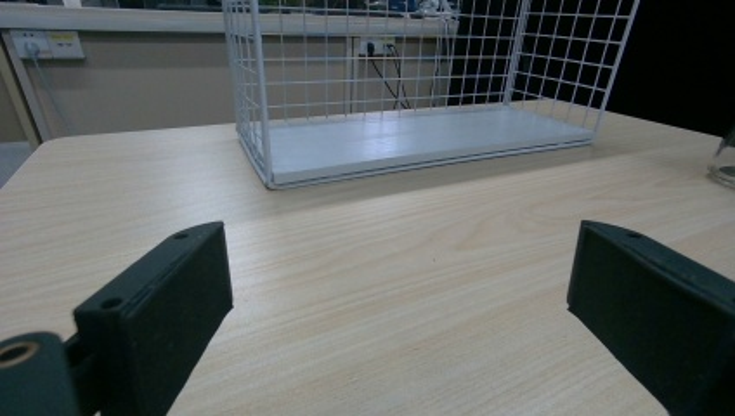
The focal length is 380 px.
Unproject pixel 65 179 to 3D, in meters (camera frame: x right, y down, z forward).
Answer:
(-0.254, -0.024, 0.314)

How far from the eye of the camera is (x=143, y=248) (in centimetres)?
23.2

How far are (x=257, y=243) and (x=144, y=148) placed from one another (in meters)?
0.229

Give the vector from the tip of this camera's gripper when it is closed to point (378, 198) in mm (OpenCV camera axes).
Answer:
(0, -15, 193)

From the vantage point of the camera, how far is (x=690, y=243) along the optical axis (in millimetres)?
263

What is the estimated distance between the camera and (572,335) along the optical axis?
181 mm

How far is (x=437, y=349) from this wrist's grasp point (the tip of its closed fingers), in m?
0.084

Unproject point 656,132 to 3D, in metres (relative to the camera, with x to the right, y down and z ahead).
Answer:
(0.405, -0.106, 0.524)

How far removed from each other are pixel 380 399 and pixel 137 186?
0.878ft

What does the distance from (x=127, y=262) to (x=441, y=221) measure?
0.204 meters

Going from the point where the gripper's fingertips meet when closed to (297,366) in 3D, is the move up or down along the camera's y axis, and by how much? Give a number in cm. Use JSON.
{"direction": "down", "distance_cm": 6.0}

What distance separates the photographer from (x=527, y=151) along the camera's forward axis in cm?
42.2

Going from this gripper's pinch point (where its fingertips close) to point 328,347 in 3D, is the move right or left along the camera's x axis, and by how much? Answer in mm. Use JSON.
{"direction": "left", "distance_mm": 27}

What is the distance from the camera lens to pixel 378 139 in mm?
425

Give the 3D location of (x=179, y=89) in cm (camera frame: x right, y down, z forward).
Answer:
(-71.5, -45.3, 142.3)

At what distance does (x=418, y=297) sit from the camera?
20.3 cm

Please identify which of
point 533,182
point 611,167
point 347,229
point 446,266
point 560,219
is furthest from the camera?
point 611,167

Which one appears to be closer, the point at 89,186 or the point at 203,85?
the point at 89,186

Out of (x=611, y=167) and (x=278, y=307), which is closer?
(x=278, y=307)

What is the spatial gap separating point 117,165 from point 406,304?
0.303 meters

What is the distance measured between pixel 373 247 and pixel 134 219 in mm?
169

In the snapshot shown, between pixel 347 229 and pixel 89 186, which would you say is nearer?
pixel 347 229

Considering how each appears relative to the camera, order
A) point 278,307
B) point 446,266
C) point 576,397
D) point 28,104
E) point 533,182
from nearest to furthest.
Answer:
point 576,397 → point 278,307 → point 446,266 → point 533,182 → point 28,104

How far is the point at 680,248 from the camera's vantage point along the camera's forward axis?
256mm

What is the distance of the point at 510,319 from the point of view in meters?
0.190

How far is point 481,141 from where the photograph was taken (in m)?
0.443

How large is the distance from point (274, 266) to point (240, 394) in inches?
3.32
